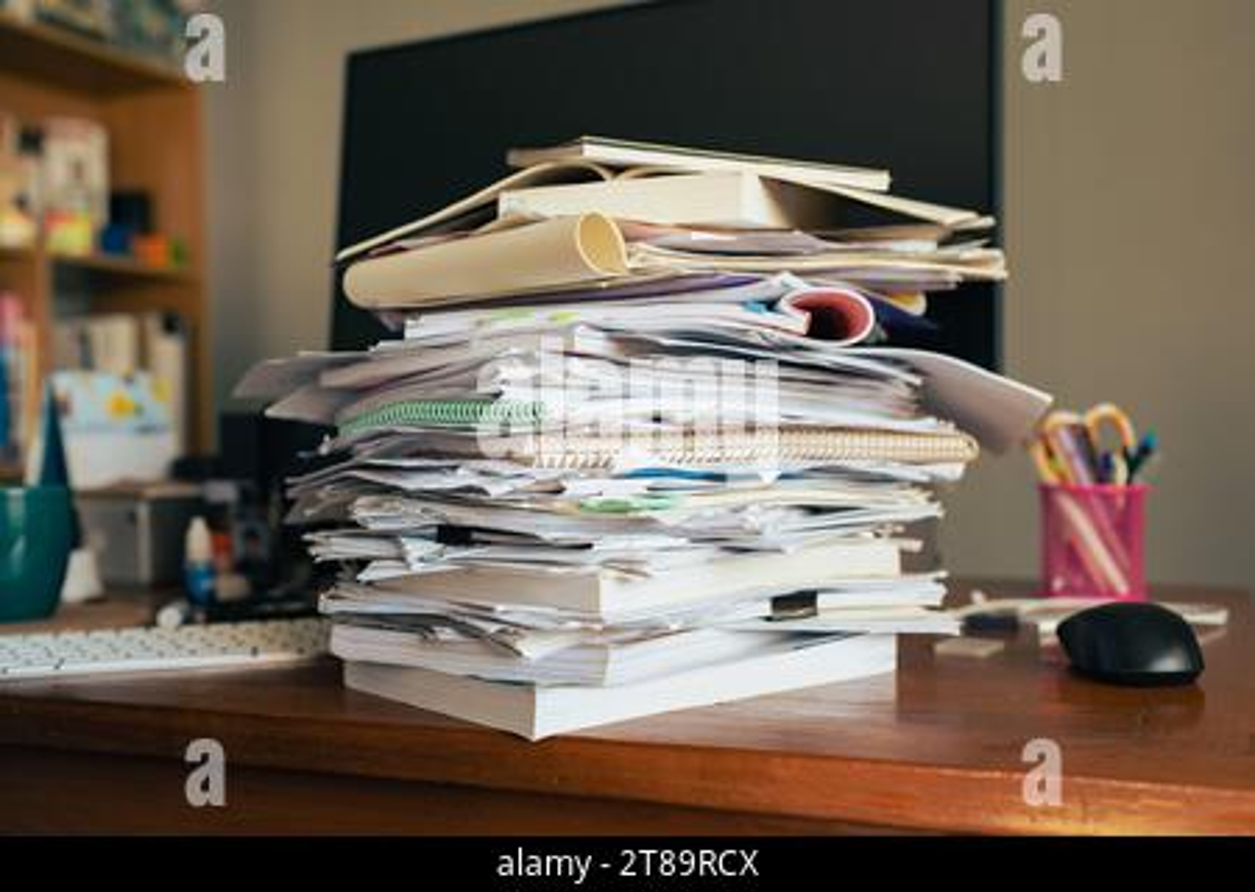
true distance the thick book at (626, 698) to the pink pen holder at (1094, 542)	0.7 meters.
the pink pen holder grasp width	0.1 meters.
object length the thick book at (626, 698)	0.3 meters.
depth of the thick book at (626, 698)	1.1 meters.
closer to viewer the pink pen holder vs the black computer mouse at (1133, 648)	The black computer mouse.
